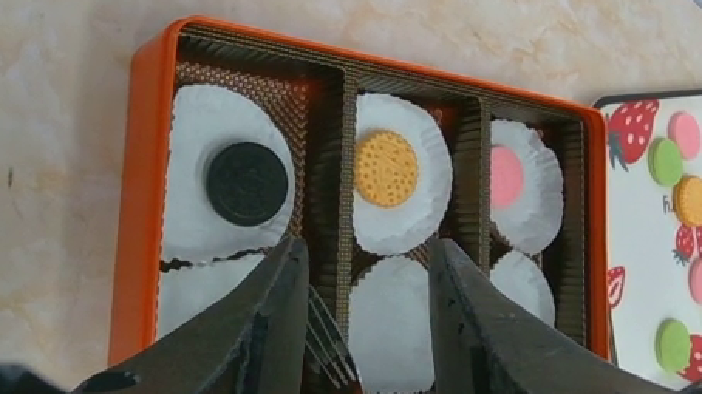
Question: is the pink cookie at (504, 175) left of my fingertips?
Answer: No

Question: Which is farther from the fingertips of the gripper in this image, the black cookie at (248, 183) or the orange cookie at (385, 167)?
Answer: The orange cookie

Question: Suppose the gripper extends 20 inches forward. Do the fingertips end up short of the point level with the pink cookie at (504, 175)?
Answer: No

